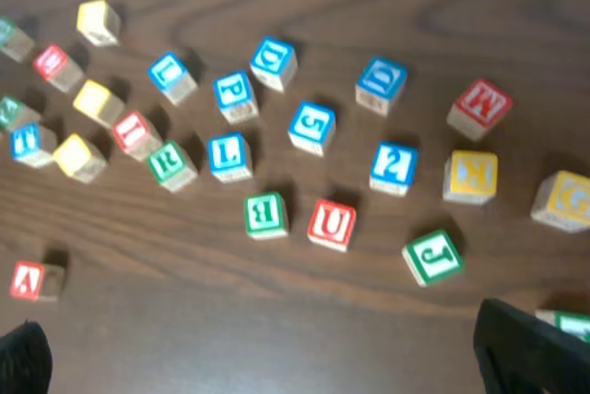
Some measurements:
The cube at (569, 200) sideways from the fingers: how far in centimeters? Close to 21.8 centimetres right.
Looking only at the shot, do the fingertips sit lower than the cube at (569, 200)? Yes.
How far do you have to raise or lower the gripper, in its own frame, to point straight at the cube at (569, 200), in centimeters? Move 5.1 centimetres down.
